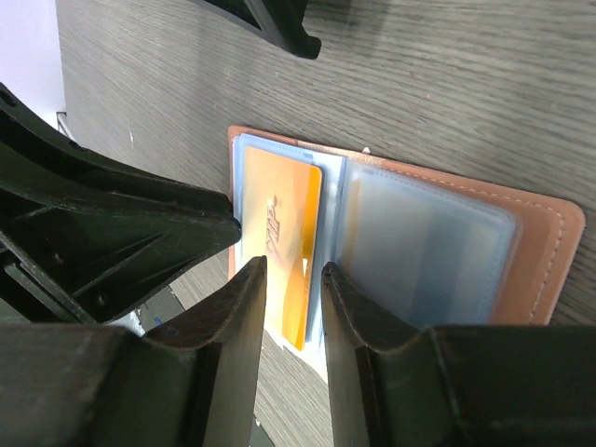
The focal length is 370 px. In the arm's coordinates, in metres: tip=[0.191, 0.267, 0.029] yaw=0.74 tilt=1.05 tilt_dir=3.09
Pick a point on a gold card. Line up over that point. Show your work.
Gold card: at (282, 186)
Where the gripper would land: (308, 263)
Gap right in the image ≈ -0.016 m
Gap up in the image ≈ 0.031 m
Image right, in the arm's axes = (cos(yaw), sin(yaw)) = (cos(0.74), sin(0.74)) = (0.738, 0.674)
Image up, in the arm's axes = (-sin(yaw), cos(yaw)) = (-0.674, 0.738)
Move = gap right × image right + gap up × image up = -0.016 × (0.738, 0.674) + 0.031 × (-0.674, 0.738) = (-0.033, 0.012) m
Target = tip + move = (0.191, 0.267) + (-0.033, 0.012) = (0.158, 0.279) m
Distance to move = √((-0.033)² + 0.012²) = 0.035 m
Lined up already (within 0.02 m)? 0.035 ≥ 0.02, so no
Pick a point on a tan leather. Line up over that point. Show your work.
Tan leather: at (553, 223)
Where the gripper would land: (308, 263)
Gap right in the image ≈ 0.084 m
Gap up in the image ≈ 0.031 m
Image right, in the arm's axes = (cos(yaw), sin(yaw)) = (cos(0.74), sin(0.74)) = (0.738, 0.674)
Image up, in the arm's axes = (-sin(yaw), cos(yaw)) = (-0.674, 0.738)
Move = gap right × image right + gap up × image up = 0.084 × (0.738, 0.674) + 0.031 × (-0.674, 0.738) = (0.041, 0.079) m
Target = tip + move = (0.191, 0.267) + (0.041, 0.079) = (0.232, 0.346) m
Distance to move = √(0.041² + 0.079²) = 0.089 m
Lined up already (within 0.02 m)? 0.089 ≥ 0.02, so no
